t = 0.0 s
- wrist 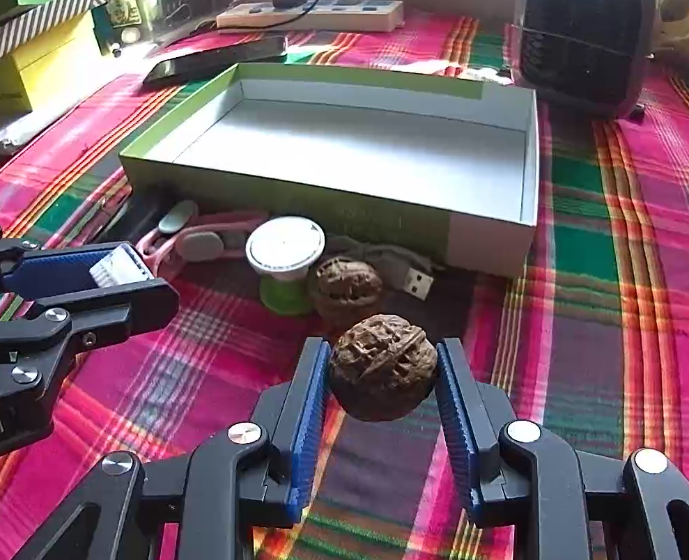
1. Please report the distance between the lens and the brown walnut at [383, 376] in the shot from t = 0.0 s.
10.7 cm
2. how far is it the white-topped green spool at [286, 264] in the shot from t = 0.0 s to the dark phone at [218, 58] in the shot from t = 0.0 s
35.0 cm
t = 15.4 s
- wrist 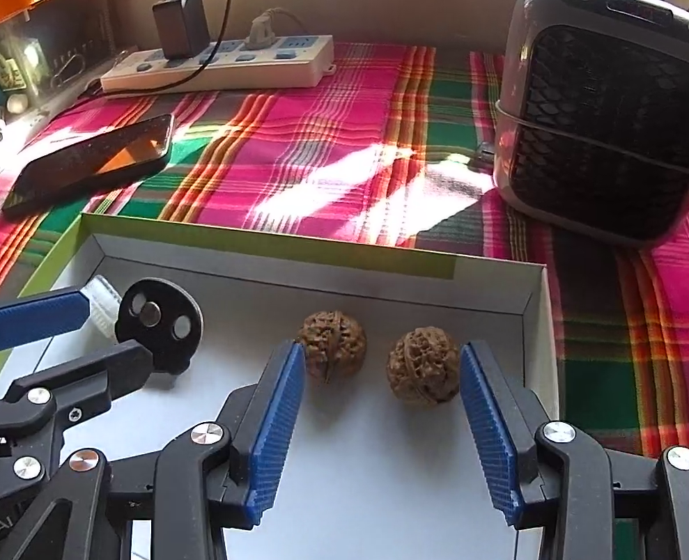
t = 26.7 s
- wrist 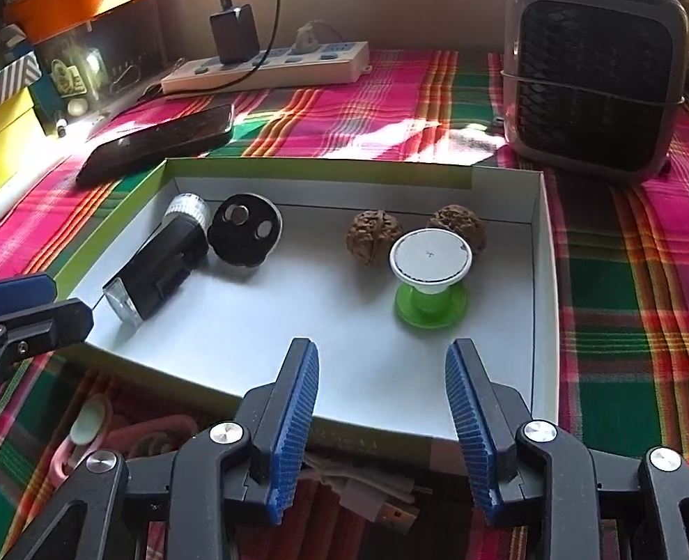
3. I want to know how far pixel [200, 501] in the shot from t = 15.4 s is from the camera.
6.4 cm
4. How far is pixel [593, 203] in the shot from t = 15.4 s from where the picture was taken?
18.8 cm
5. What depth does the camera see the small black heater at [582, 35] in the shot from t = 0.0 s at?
24.9 cm
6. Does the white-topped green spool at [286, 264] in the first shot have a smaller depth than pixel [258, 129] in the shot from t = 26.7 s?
yes
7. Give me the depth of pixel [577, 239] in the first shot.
20.8 cm
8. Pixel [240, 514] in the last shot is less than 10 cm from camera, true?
yes
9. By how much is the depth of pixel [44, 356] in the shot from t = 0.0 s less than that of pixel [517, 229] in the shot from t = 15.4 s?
12.9 cm
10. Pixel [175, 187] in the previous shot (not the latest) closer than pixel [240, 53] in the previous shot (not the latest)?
yes
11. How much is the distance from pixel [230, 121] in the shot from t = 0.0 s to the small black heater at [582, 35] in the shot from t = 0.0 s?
28.5 cm
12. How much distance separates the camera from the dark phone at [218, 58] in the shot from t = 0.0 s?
40.8 cm
